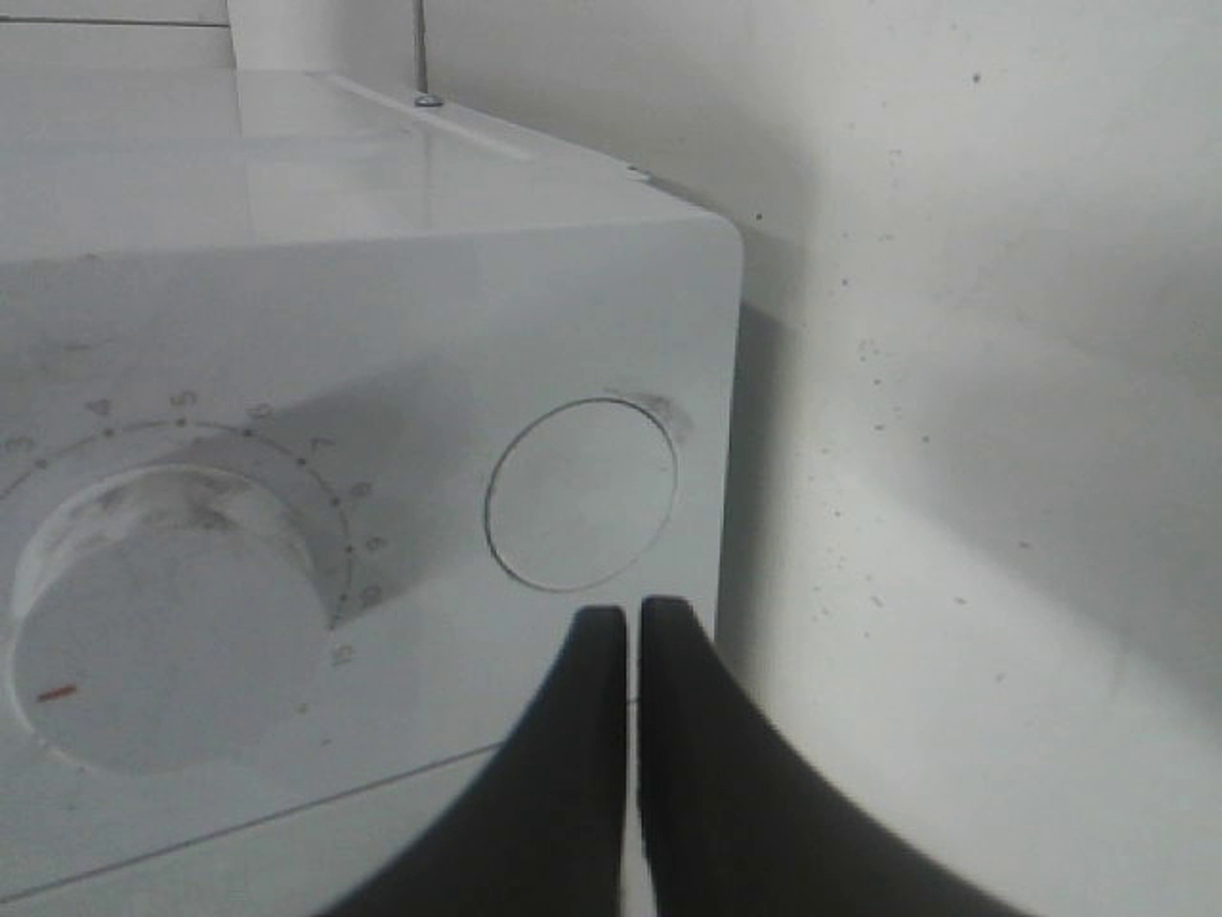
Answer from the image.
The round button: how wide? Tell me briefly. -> Width-wise, the round button comes in at 3.3 cm.
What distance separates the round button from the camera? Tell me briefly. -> The scene depth at the round button is 15.6 cm.
